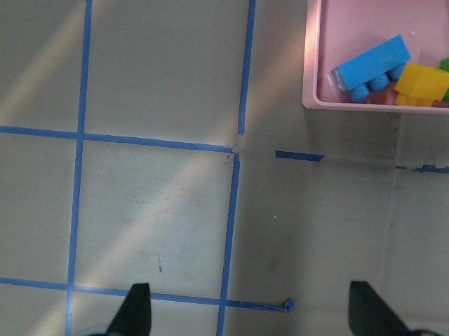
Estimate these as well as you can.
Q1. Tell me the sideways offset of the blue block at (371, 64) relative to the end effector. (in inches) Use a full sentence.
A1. The left/right displacement of the blue block at (371, 64) relative to the tool tip is 7.4 in right.

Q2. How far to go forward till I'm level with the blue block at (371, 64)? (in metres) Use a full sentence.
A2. Counting only the direction the gripper points, the blue block at (371, 64) is ahead of the jaw tips by 0.308 m.

